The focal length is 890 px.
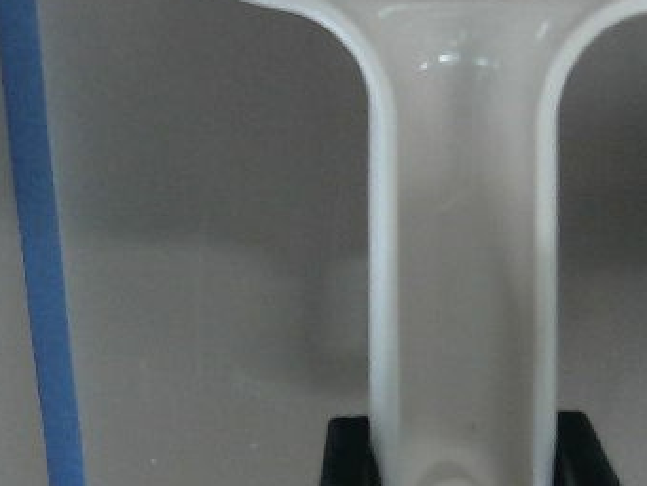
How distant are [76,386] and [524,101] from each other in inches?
5.87

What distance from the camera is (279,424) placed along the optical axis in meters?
0.240

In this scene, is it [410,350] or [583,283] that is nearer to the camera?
[410,350]

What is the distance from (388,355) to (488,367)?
1.9 cm

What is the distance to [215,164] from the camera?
22.2cm

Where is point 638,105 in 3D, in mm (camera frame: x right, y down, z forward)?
(77, -34, 211)

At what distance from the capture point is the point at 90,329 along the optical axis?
23.6cm

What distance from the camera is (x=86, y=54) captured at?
0.710 ft

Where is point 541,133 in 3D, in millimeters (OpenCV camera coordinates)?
(36, -18, 146)

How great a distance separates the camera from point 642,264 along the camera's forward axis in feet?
0.729

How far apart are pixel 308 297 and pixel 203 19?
0.073m

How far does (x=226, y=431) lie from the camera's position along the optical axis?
0.794 feet

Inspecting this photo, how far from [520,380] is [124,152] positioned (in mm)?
120

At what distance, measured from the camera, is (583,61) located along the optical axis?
20.9 centimetres

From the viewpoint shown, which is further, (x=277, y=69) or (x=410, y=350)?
(x=277, y=69)

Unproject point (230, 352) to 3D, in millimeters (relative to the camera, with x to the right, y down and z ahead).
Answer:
(-24, 29, 236)

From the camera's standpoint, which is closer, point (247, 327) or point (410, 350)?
point (410, 350)

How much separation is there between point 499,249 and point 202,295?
102 mm

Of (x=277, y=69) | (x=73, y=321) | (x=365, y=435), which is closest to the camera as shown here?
(x=365, y=435)

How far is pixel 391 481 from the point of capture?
14.6 centimetres

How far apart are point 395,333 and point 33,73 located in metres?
0.120

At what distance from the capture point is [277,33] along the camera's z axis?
0.696 ft

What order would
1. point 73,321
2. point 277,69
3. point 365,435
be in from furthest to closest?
point 73,321 > point 277,69 > point 365,435
